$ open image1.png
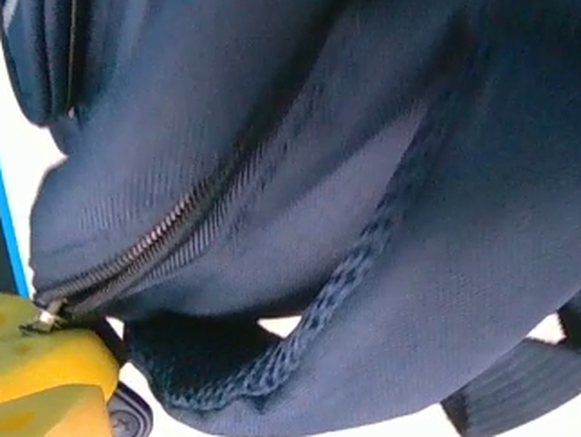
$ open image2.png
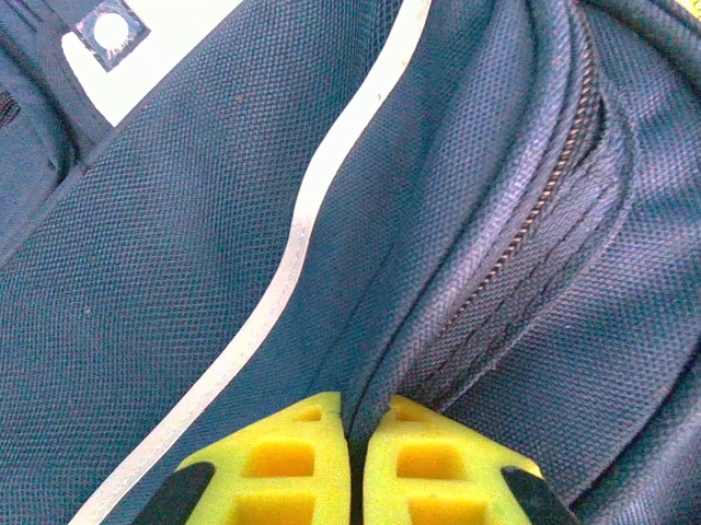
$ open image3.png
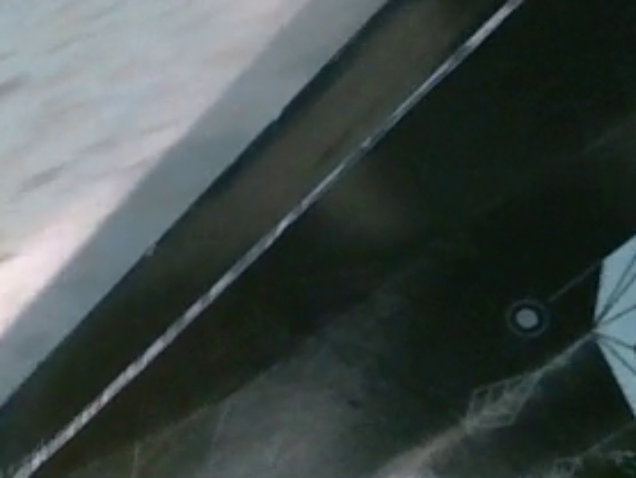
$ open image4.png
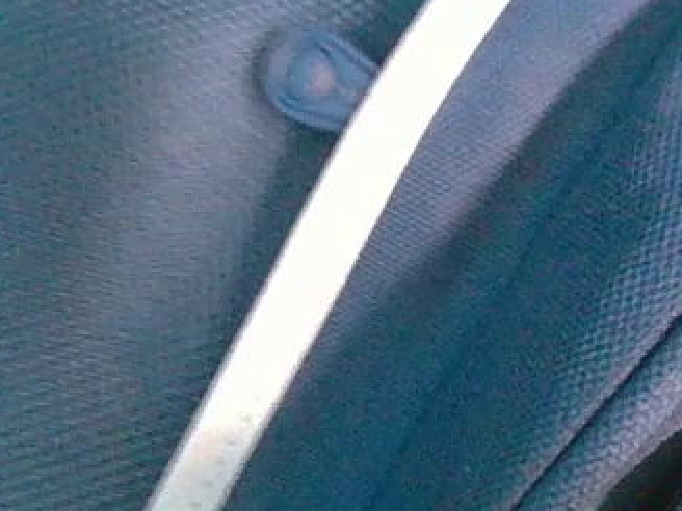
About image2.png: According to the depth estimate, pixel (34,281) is 13.7 cm from the camera.
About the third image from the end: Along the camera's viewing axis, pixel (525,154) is 7.1 cm out.
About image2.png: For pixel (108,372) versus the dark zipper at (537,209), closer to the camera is the dark zipper at (537,209).
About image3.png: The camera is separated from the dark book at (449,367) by 9.5 cm.
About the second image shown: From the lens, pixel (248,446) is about 6.8 cm away.
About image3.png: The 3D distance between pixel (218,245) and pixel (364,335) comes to 1.8 cm.
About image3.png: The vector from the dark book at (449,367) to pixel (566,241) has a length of 1.7 cm.
